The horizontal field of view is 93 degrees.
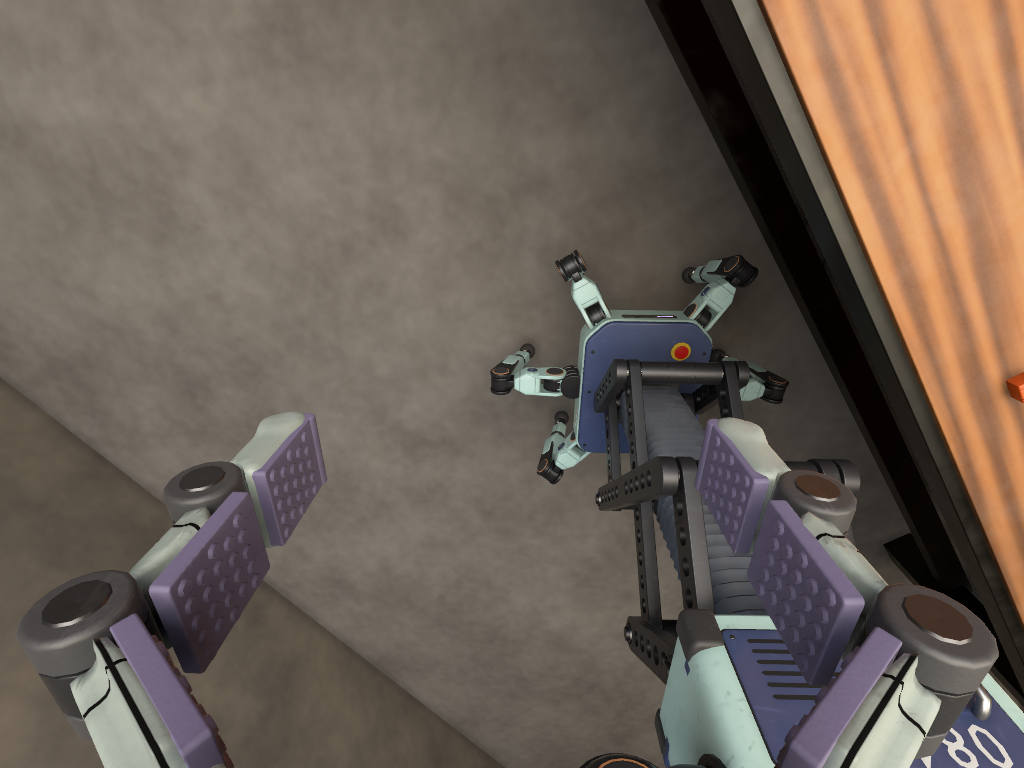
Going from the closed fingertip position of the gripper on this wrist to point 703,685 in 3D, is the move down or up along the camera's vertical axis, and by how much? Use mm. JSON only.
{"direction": "down", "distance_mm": 267}

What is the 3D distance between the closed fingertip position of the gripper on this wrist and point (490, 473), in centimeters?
160.5

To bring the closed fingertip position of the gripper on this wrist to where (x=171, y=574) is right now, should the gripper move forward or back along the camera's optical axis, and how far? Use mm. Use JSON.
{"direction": "back", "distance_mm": 56}

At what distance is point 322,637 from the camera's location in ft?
6.696

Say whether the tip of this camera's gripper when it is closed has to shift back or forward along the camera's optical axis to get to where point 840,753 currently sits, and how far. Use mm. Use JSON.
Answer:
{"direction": "back", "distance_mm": 79}

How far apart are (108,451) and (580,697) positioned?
2171 millimetres

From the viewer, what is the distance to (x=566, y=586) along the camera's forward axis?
1.947m

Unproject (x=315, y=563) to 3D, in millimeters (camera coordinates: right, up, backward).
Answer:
(-768, -702, -1914)

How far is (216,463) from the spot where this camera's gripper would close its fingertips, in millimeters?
72

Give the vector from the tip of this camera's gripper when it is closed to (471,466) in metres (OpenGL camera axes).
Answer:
(-0.140, -0.269, -1.564)

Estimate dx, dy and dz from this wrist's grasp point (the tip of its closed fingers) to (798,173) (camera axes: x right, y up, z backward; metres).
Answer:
(0.323, 0.255, -0.413)

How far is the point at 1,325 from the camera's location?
4.931 ft

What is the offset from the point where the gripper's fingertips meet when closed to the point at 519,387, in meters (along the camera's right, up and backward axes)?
(0.020, 0.009, -1.141)

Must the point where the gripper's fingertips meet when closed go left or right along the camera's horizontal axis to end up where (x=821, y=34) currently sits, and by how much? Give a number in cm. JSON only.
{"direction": "right", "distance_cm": 29.9}

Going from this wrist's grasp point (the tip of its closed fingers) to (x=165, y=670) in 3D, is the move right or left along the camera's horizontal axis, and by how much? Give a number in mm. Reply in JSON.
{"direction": "left", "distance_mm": 47}

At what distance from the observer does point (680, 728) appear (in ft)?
1.691

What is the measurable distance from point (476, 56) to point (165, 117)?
80.9 centimetres

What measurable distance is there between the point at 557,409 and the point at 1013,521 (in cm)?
106.4

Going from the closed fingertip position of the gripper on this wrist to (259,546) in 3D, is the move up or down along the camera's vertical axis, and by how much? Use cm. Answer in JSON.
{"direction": "down", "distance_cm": 1.8}

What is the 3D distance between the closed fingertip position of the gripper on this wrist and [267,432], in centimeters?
6.3
